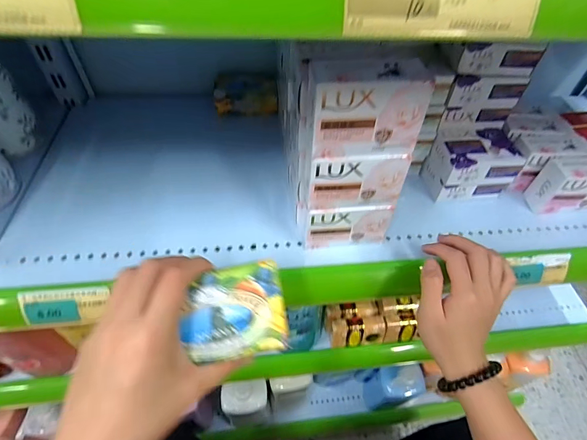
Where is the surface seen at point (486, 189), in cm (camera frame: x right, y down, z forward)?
(24.7, -3.9, 43.1)

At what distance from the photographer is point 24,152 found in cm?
46.6

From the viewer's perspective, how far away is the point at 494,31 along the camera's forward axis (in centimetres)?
15.5

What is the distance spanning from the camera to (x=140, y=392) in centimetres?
20.9

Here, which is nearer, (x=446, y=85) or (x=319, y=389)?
(x=446, y=85)

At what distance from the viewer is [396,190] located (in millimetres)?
325

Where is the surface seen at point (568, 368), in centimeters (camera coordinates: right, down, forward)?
(88.9, 48.2, 107.8)

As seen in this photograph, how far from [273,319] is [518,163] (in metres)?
0.340

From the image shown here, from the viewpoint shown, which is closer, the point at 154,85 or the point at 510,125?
the point at 510,125

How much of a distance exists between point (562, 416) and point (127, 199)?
128.8cm

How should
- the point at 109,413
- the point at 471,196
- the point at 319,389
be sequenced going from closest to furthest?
1. the point at 109,413
2. the point at 471,196
3. the point at 319,389

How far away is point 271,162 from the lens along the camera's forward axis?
0.472 meters

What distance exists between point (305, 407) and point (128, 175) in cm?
67.5

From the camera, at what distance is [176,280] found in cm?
22.8

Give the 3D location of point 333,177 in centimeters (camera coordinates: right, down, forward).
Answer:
(3.6, -3.7, 30.5)

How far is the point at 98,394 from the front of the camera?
0.207 meters

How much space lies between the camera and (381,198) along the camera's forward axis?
0.334 metres

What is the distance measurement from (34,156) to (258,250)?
1.063 ft

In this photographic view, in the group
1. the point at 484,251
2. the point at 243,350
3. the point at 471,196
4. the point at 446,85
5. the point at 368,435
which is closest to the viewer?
the point at 243,350

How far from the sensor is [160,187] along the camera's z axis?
1.500ft

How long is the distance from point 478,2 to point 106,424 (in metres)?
0.284

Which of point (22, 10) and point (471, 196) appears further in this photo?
point (471, 196)

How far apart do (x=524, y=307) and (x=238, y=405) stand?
641 millimetres
